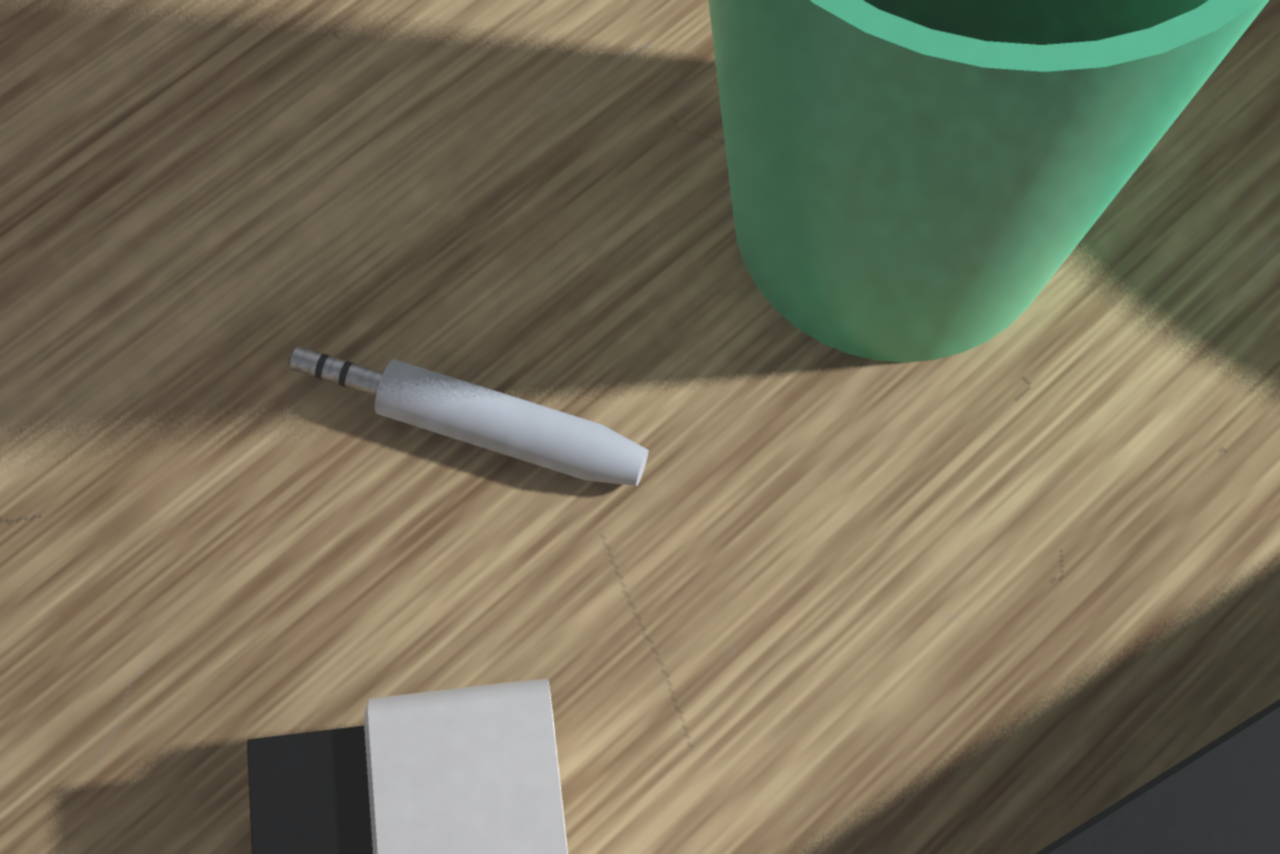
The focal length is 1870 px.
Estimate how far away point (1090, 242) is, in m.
0.273
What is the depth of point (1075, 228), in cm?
23.0
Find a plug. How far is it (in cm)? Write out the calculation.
Position in the image: (485, 418)
Edges: (289, 356), (643, 468)
Size in the image = √((643 − 289)² + (468 − 356)²) = 371 px
Real size ≈ 5.1 cm
Distance = focal length × real size ÷ size in the image = 1870 × 5.1 ÷ 371 = 25.7 cm
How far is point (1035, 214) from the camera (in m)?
0.216
